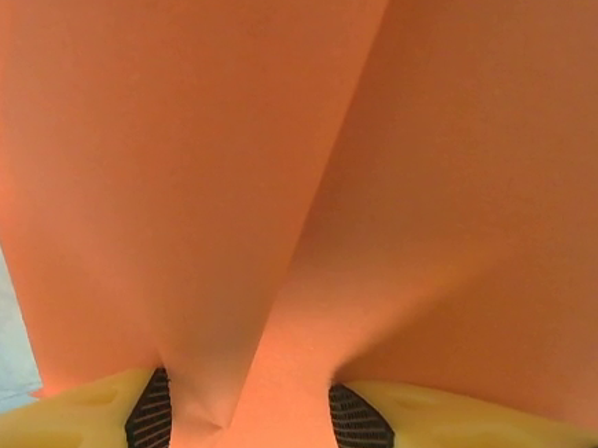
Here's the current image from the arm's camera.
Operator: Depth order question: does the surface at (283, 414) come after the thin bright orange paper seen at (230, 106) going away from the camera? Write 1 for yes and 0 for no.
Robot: 1
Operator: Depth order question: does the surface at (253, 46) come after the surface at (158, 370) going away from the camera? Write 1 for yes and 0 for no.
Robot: 0
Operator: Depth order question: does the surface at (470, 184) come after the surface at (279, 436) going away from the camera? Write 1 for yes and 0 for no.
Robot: 0
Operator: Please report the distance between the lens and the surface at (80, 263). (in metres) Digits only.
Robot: 0.089
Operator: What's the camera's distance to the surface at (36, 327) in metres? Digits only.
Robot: 0.105
